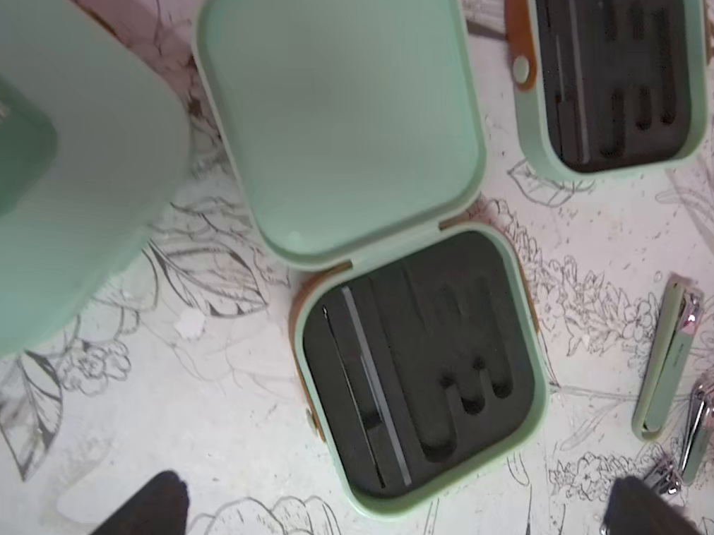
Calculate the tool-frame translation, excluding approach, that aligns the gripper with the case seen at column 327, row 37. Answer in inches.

Aligning the claw with the case seen at column 327, row 37 in the end effector's frame takes 1.1 in left and 2.7 in up.

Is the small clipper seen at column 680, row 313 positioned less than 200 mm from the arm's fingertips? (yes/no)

No

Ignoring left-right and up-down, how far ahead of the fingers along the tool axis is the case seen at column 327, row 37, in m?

0.133 m along the approach axis.

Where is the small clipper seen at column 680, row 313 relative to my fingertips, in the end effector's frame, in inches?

It's 6.3 in right, 2.9 in down and 6.4 in forward.

